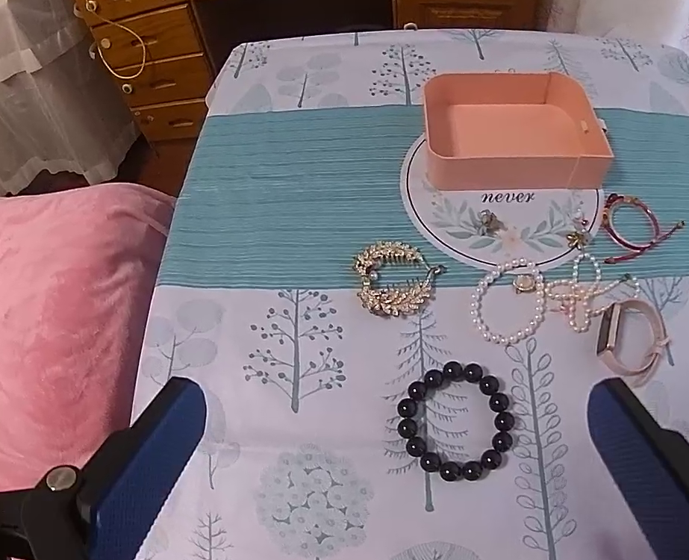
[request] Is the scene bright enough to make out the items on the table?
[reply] Yes, the table is well lit and the items on it are easy to make out.
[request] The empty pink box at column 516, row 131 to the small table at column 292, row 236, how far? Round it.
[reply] That's roughly 26 centimeters.
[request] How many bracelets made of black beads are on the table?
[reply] One
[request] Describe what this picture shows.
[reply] A gripper is held over a table with a tree-patterned cloth, on which bracelets, other jewelry and an open box are laid out.
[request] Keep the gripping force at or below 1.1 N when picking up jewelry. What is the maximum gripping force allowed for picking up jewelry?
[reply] 1.1 N
